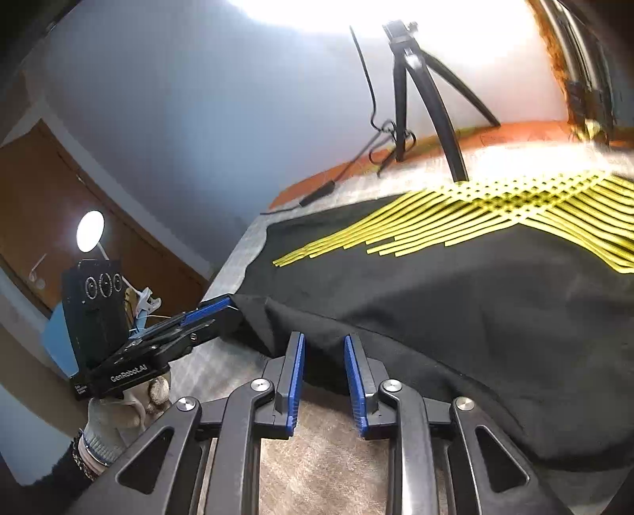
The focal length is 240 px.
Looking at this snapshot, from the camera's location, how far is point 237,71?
30.6 cm

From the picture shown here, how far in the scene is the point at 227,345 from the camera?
0.288 metres

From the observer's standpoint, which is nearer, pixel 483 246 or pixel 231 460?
pixel 231 460

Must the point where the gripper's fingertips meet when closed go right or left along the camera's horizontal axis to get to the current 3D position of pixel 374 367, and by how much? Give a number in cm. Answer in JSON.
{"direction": "right", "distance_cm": 2.1}

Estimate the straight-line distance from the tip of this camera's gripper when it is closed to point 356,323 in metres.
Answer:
0.054

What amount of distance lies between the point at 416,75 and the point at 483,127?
14.3 centimetres

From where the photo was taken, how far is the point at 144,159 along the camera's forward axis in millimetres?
651

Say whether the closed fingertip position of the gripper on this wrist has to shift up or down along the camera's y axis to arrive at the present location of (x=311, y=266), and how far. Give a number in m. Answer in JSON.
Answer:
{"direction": "up", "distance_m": 0.044}

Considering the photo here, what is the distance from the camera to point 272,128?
0.410 metres

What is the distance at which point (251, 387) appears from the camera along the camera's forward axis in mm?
77

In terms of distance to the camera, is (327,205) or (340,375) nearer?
(340,375)

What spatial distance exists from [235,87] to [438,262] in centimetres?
45.8

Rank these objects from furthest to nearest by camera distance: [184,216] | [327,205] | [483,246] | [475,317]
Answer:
[184,216], [327,205], [483,246], [475,317]

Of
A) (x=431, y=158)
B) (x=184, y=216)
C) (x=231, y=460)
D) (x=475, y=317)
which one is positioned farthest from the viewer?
(x=184, y=216)

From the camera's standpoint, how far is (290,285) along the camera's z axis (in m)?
0.266

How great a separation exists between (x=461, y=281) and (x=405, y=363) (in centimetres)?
6.4

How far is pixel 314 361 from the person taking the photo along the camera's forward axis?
15.0 cm

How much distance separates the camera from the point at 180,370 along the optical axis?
13.35 inches

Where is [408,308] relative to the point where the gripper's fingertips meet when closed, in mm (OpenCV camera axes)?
(57, -13, 25)

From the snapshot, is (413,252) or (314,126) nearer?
(413,252)

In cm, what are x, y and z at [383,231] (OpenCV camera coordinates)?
(5.9, -3.9, 22.0)

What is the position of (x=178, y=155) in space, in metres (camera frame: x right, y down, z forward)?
(-0.425, -0.353, 0.578)

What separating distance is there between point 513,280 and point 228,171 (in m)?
0.650

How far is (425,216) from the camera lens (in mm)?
194

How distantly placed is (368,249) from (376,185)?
0.115 metres

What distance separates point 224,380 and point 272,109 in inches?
17.47

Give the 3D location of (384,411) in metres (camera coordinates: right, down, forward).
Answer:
(0.021, 0.046, 0.070)
